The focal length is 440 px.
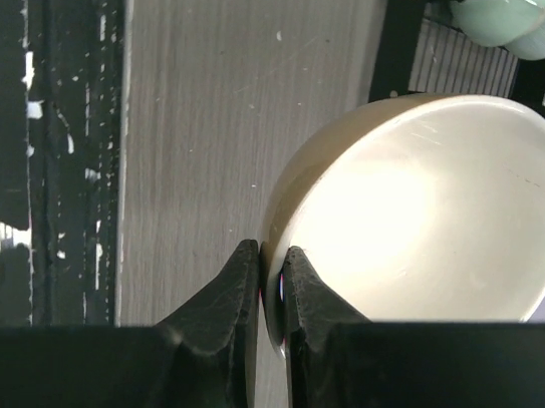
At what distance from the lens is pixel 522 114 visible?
0.13m

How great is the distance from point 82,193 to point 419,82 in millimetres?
402

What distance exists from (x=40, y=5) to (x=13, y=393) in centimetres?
32.9

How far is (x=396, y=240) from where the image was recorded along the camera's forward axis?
0.19 metres

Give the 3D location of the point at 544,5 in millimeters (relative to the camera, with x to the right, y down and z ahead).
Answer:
(273, -200, 423)

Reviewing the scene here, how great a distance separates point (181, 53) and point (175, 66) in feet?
0.04

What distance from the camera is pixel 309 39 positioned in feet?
1.39

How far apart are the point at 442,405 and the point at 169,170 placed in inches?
14.39

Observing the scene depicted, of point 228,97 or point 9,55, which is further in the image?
point 228,97

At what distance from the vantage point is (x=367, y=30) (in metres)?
0.46

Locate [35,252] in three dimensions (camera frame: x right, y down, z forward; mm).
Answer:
(-181, 37, 334)

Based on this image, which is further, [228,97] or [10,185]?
[228,97]

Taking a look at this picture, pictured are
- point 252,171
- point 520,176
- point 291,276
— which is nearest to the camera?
point 291,276

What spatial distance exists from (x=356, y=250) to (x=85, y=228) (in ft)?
0.81

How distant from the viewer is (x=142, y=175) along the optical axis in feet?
1.20

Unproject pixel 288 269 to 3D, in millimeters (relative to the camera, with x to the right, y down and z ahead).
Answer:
(4, 17, 113)

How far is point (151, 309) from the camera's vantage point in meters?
0.41

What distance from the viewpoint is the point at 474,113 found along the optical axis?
0.14 metres

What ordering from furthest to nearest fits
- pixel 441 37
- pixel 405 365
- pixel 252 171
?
pixel 441 37
pixel 252 171
pixel 405 365

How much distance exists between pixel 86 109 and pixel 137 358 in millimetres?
331

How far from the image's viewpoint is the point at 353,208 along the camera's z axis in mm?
183

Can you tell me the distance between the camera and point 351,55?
45.8 cm

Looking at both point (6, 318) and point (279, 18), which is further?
point (279, 18)
